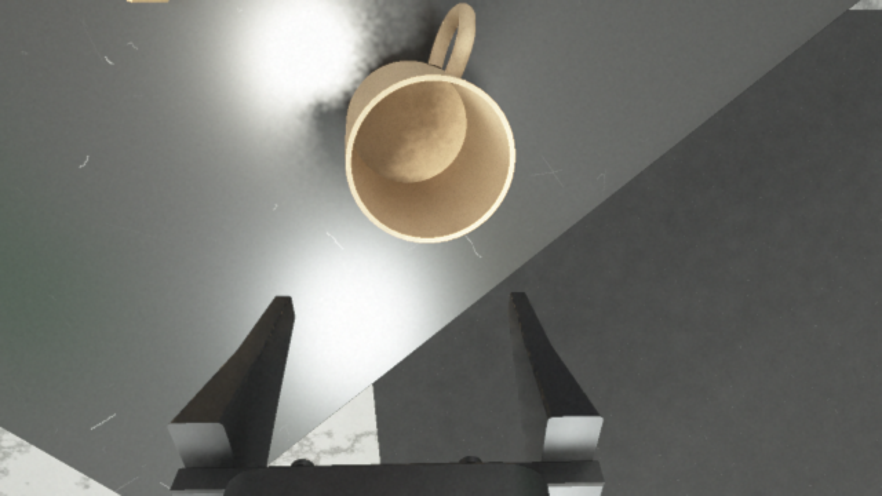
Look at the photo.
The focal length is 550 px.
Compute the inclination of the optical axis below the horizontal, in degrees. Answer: 64
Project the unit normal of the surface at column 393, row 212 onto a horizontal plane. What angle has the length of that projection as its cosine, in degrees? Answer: 1
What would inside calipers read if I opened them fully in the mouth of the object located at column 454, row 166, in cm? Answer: 9.3
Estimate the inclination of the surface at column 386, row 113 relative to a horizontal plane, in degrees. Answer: 0
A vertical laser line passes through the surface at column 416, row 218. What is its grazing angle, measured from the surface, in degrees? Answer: 1
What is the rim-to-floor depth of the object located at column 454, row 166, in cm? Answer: 10.9
